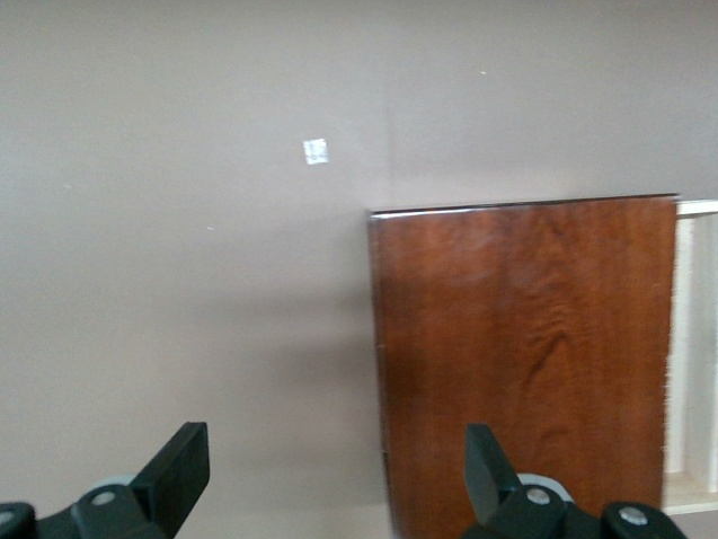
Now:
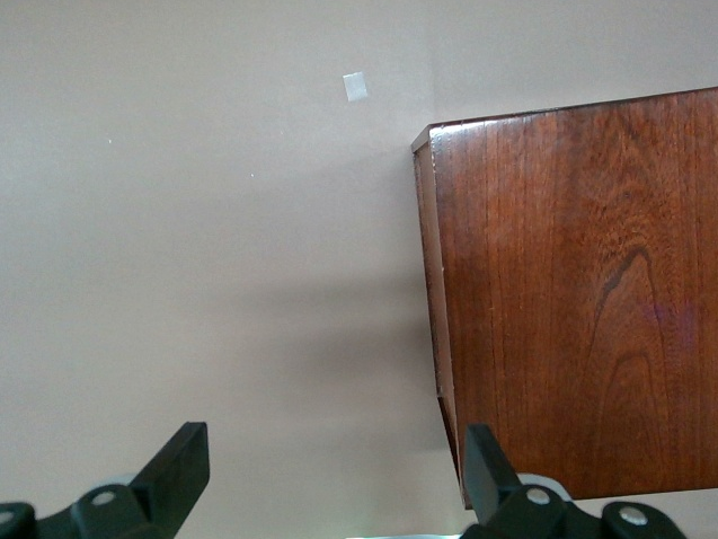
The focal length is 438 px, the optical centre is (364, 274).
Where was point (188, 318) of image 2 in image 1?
[136, 365]
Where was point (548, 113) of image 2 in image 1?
[482, 208]
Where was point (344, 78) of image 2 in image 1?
[304, 143]
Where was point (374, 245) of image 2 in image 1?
[327, 302]
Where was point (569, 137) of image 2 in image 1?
[501, 231]
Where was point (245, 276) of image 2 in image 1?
[196, 326]
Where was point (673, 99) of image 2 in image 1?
[592, 204]
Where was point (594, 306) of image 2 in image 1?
[521, 385]
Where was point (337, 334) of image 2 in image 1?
[286, 386]
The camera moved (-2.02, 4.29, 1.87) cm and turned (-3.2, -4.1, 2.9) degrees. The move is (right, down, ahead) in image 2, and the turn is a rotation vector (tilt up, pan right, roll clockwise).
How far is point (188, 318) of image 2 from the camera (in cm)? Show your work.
Same point in image 1: (136, 365)
Lens distortion: small
With the camera's turn undone = (136, 365) rotated by (3.2, 4.1, -2.9) degrees = (181, 347)
Disparity in y = 347 − 318 = 29 px
Pixels from centre = 347 − 274 = 73 px
Depth = (focal length × move down − pixels from centre × move ahead) ÷ disparity = (438 × 4.29 − 73 × 1.87) ÷ 29 = (1879.02 − 136.51) ÷ 29 = 1742.51 ÷ 29 = 60.1 cm
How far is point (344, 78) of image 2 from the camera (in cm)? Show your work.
Same point in image 1: (304, 143)
Lens distortion: small
With the camera's turn undone = (304, 143) rotated by (3.2, 4.1, -2.9) degrees = (328, 119)
Disparity in y = 119 − 78 = 41 px
Pixels from centre = 119 − 274 = -155 px
Depth = (focal length × move down − pixels from centre × move ahead) ÷ disparity = (438 × 4.29 − (-155) × 1.87) ÷ 41 = (1879.02 − (-289.85)) ÷ 41 = 2168.87 ÷ 41 = 52.9 cm
